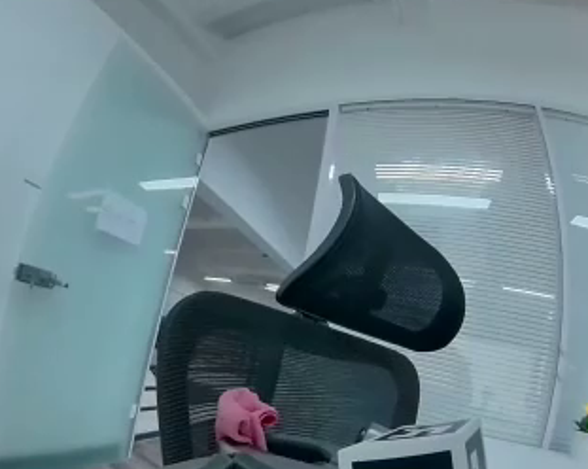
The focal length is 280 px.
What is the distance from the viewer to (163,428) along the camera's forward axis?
7.48 inches

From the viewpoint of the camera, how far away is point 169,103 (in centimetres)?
173.8

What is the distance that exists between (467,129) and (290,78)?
45.60 inches

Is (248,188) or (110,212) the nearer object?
(110,212)

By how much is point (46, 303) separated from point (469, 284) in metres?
1.828

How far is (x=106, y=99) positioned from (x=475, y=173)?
1849 millimetres

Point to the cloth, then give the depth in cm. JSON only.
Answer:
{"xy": [244, 416], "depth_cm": 19.4}

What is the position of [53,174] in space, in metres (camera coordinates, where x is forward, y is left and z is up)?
(1.034, 1.049, 0.336)

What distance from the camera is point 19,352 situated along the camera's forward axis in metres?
0.781

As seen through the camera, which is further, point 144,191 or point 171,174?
point 171,174

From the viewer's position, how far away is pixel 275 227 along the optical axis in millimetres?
1615

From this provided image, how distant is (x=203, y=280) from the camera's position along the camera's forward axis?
5.750 ft

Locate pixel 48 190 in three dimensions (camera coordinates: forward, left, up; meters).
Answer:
(1.006, 1.062, 0.264)

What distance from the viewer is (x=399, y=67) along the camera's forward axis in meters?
1.712

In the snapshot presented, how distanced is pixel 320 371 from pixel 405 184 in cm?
122.0

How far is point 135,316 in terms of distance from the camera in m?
1.384

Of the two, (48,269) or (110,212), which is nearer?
(48,269)

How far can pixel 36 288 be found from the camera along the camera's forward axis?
90.6 cm

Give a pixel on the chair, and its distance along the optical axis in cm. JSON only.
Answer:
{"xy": [282, 379], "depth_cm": 33.5}
